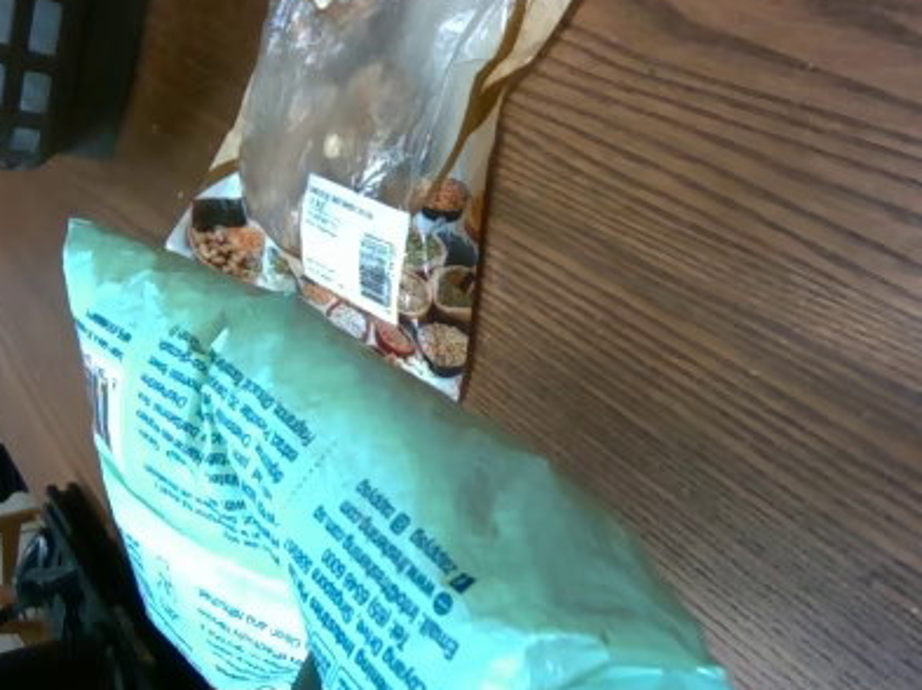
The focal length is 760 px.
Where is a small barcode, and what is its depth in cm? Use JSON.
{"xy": [378, 249], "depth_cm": 25.4}
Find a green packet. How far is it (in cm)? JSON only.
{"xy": [353, 531], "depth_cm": 7.9}
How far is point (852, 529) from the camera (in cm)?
18.0
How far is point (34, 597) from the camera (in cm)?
46.0
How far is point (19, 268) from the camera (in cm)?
58.8
